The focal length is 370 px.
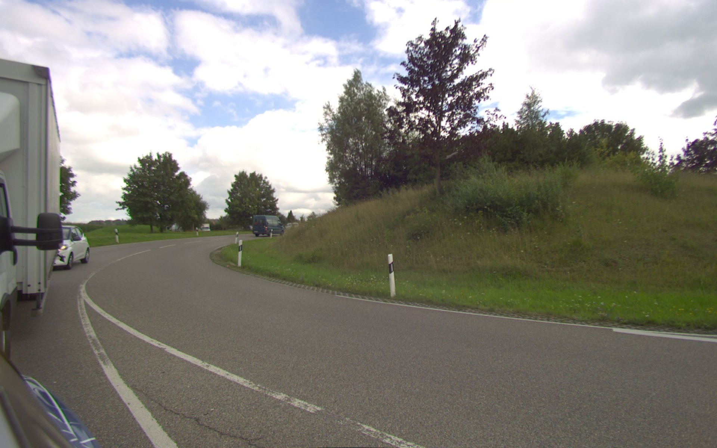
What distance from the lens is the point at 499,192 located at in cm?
1429

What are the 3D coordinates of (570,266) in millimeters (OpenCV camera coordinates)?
(6469, 1265, 11106)

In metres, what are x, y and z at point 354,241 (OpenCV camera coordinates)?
(0.06, 0.82, 16.96)

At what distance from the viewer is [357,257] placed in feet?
50.7

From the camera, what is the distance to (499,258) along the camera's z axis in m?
12.1

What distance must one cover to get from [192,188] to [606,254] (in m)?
53.1

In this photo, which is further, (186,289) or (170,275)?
(170,275)

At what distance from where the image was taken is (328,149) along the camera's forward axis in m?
27.8

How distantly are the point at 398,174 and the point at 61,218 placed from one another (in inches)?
942

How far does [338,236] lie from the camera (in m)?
18.7

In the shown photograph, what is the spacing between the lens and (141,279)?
11.2 m

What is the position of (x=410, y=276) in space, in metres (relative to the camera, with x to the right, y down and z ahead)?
(1.95, 1.77, 12.60)

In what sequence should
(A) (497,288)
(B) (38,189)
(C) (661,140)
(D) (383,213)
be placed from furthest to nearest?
(D) (383,213), (C) (661,140), (A) (497,288), (B) (38,189)

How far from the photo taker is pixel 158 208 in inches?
1903

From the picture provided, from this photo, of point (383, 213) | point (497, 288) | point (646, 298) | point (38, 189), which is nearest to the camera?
point (38, 189)

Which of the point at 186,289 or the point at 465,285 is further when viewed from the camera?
the point at 465,285

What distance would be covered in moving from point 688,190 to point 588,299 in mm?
10636

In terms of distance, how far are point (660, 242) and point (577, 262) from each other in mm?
2755

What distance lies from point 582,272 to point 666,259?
94.5 inches

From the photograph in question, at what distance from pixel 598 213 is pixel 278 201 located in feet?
211

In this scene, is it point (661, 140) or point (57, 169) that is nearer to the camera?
point (57, 169)

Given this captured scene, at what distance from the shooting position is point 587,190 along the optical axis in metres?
15.7

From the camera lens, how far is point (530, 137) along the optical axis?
2506 centimetres
